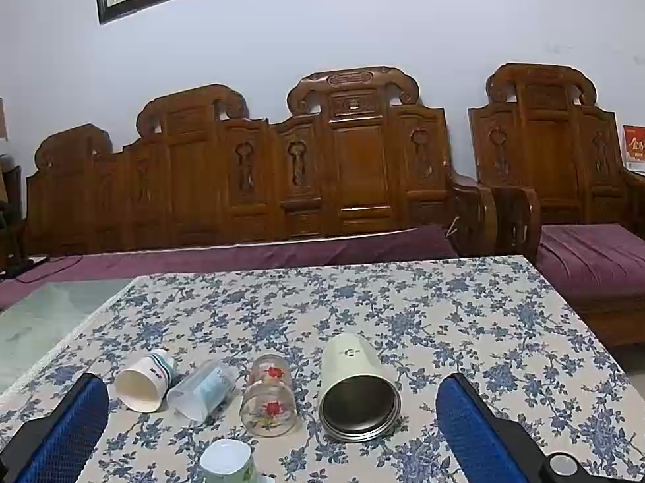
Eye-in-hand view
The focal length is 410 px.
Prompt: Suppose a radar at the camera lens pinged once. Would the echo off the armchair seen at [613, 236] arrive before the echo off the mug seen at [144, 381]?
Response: no

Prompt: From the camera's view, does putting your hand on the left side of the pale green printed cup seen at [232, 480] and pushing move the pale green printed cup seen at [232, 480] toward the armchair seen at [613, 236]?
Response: yes

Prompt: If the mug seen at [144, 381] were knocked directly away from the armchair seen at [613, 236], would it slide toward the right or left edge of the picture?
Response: left

